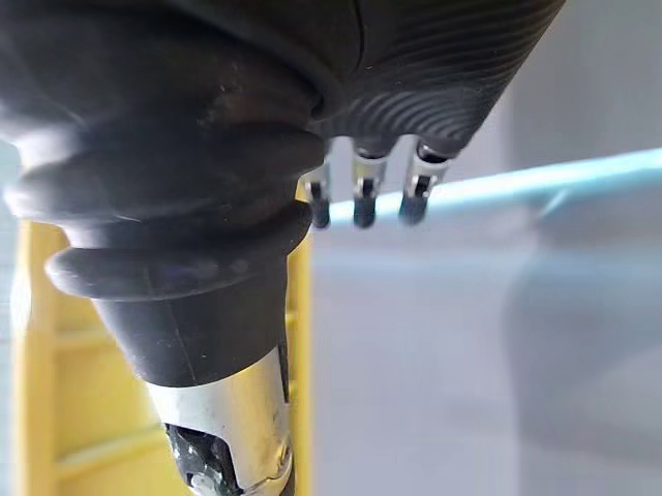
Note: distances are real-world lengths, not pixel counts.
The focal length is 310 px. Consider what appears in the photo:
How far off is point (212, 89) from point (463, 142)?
94mm

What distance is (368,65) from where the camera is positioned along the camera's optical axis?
0.228 ft

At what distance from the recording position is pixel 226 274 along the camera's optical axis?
62 millimetres

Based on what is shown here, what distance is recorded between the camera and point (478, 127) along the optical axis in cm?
10.4

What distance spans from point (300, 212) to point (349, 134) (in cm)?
4.6

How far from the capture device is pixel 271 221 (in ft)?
0.224

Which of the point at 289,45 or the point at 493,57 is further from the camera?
the point at 493,57

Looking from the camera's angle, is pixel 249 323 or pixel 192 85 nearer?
pixel 192 85

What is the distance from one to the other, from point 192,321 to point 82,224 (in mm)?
27

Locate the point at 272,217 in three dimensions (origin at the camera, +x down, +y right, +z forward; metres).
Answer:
(-0.010, -0.011, 0.069)

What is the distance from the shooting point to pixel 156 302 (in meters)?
0.063

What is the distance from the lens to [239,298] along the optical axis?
7.0 cm

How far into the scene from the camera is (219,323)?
7.0cm

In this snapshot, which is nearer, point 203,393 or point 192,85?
point 192,85

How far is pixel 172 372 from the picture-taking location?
73 mm

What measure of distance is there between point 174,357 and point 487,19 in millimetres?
100

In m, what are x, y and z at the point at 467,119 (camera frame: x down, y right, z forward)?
(-0.044, 0.044, 0.096)

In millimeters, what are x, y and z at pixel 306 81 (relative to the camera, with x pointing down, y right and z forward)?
(-35, -3, 61)

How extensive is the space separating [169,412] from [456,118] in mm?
115

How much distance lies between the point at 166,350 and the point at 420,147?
0.111 meters

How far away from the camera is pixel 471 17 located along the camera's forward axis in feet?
0.208
